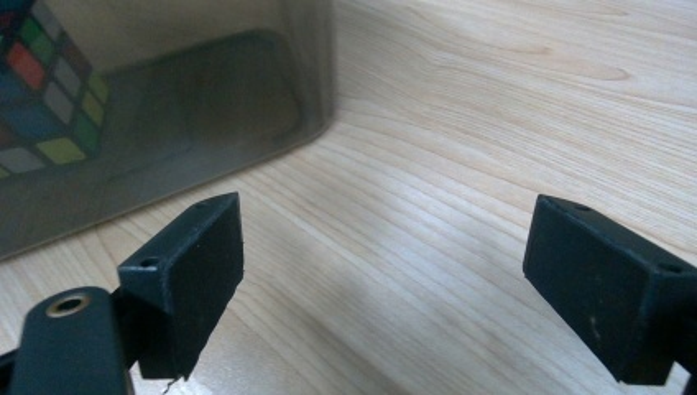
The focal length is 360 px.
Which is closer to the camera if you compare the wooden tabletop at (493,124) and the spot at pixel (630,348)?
The spot at pixel (630,348), it seems.
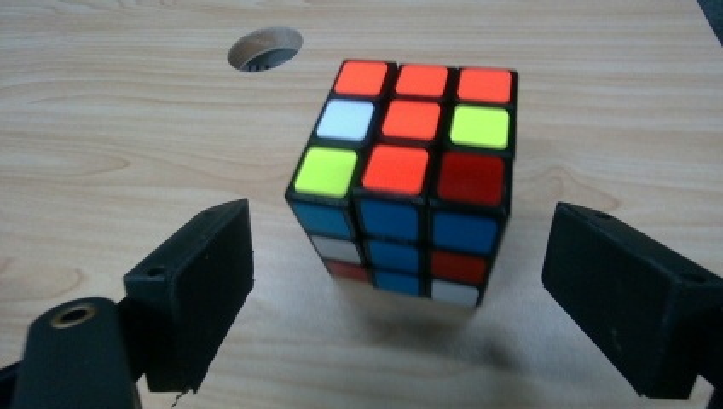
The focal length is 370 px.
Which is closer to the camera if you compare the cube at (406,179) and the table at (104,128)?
The cube, it seems.
